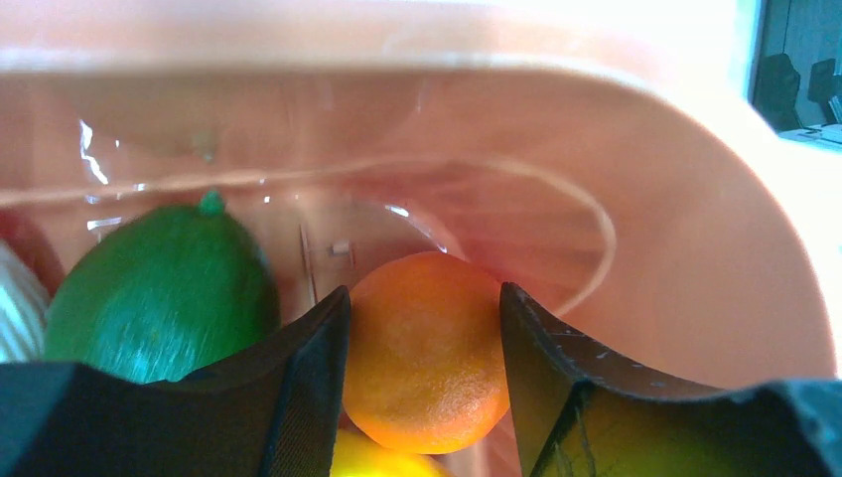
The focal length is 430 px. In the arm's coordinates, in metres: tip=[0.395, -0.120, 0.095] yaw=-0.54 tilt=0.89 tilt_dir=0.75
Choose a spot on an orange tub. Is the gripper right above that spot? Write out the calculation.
Orange tub: at (695, 258)
Spot straight below the gripper: (428, 294)
Offset right in the image ~ 0.037 m
Offset up in the image ~ 0.016 m
Image right, in the arm's axes = (cos(yaw), sin(yaw)) = (cos(-0.54), sin(-0.54)) = (0.858, -0.514)
Image up, in the arm's axes = (-sin(yaw), cos(yaw)) = (0.514, 0.858)
Move = offset right * image right + offset up * image up = 0.037 * (0.858, -0.514) + 0.016 * (0.514, 0.858) = (0.040, -0.005) m
New position = tip + move = (0.395, -0.120) + (0.040, -0.005) = (0.435, -0.125) m
Distance to move = sqrt(0.040**2 + (-0.005)**2) = 0.040 m
Lined up (within 0.02 m)? 0.040 >= 0.02, so no
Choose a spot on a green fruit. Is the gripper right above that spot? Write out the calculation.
Green fruit: at (159, 293)
Spot straight below the gripper: (428, 294)
Offset right in the image ~ -0.080 m
Offset up in the image ~ 0.005 m
Image right, in the arm's axes = (cos(yaw), sin(yaw)) = (cos(-0.54), sin(-0.54)) = (0.858, -0.514)
Image up, in the arm's axes = (-sin(yaw), cos(yaw)) = (0.514, 0.858)
Move = offset right * image right + offset up * image up = -0.080 * (0.858, -0.514) + 0.005 * (0.514, 0.858) = (-0.066, 0.045) m
New position = tip + move = (0.395, -0.120) + (-0.066, 0.045) = (0.329, -0.075) m
Distance to move = sqrt((-0.066)**2 + 0.045**2) = 0.080 m
Lined up (within 0.02 m)? 0.080 >= 0.02, so no
